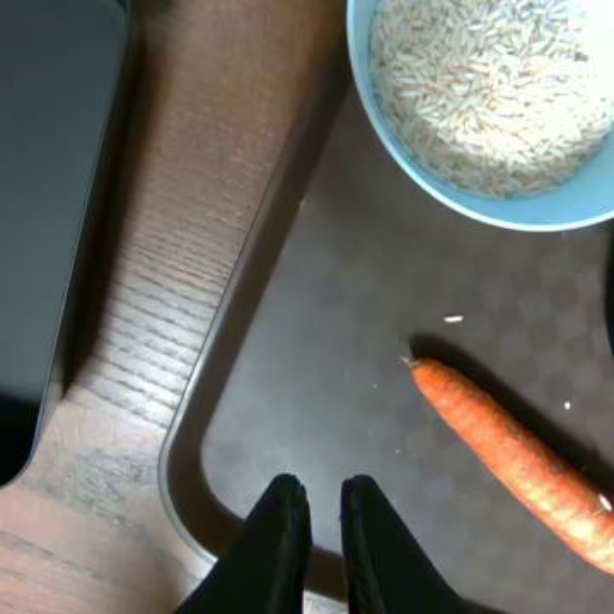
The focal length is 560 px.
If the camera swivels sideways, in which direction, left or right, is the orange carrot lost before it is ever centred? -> Left.
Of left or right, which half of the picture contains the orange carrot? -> Right.
